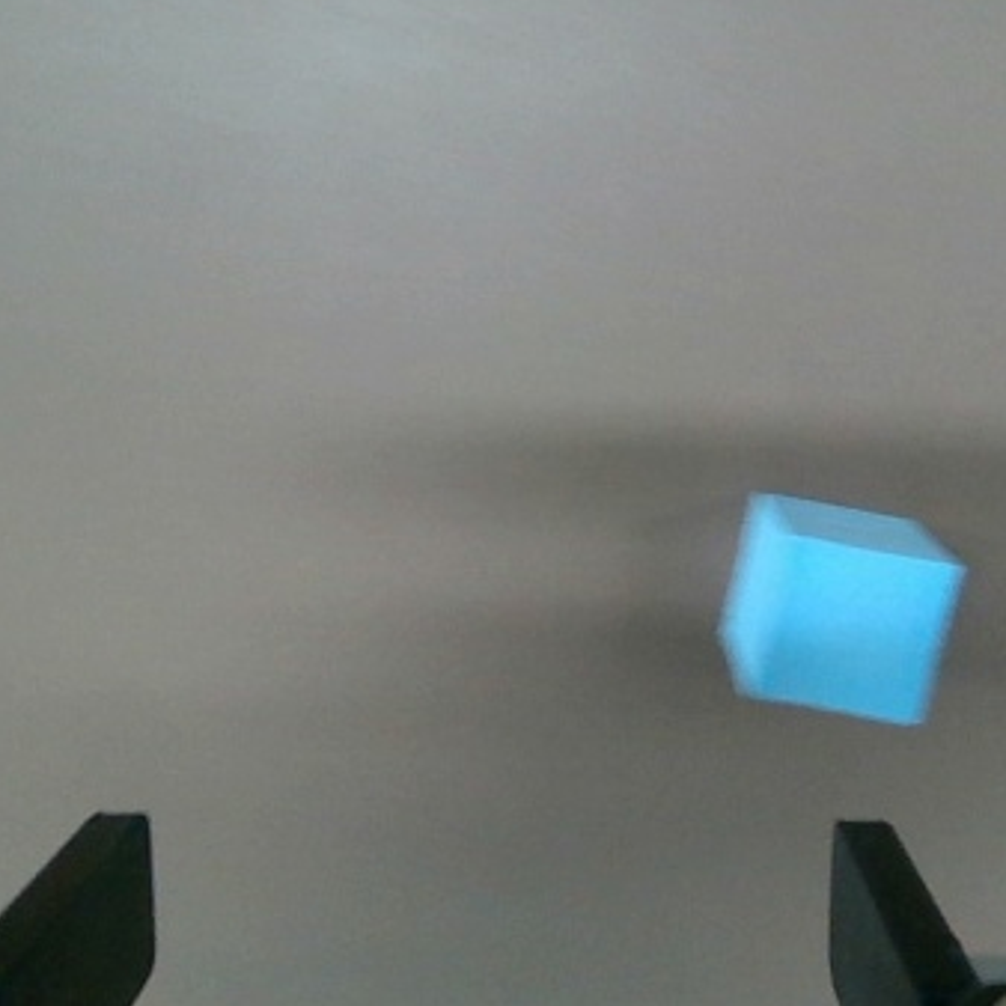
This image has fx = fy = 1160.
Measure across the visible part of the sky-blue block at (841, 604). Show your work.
Real size ≈ 7.4 cm
Endpoints: (821, 707), (860, 512)
Size in the image = √((860 − 821)² + (707 − 512)²) = 199 px
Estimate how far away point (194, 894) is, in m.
0.486
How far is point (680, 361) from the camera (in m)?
0.441
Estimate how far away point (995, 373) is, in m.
0.441
